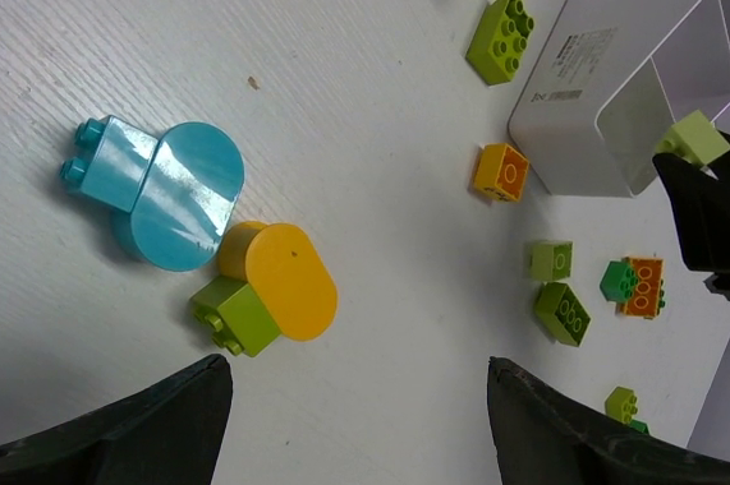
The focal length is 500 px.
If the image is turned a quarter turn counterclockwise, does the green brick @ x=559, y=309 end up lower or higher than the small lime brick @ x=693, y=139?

lower

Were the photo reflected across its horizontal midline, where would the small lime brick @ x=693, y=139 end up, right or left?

right

